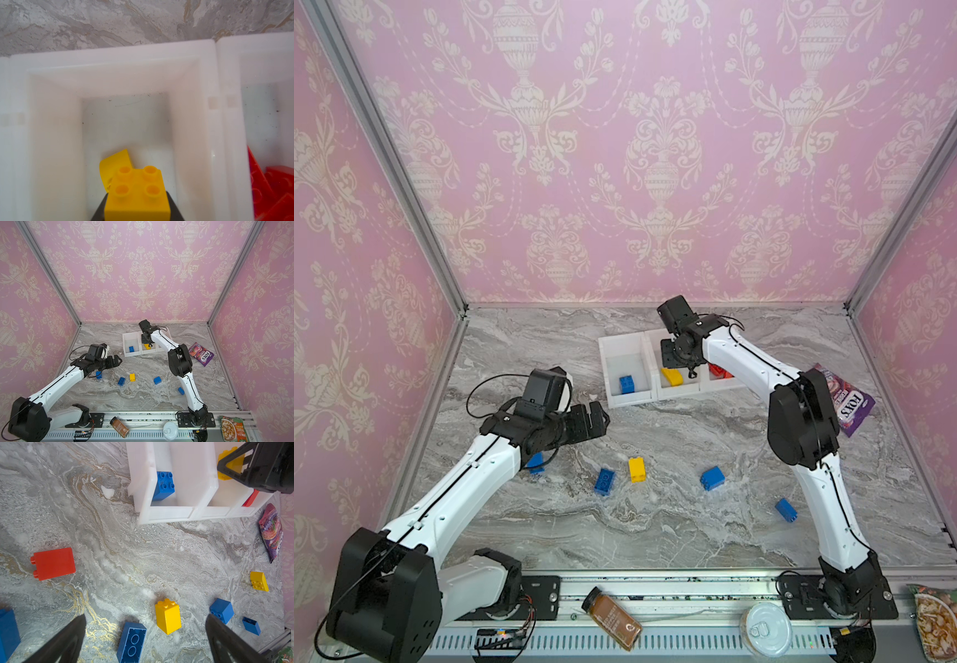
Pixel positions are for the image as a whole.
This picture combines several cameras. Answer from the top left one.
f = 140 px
### Robot, how far are your fingertips from the yellow lego at (137, 203)? (Unit: millimeters) Number only.
28

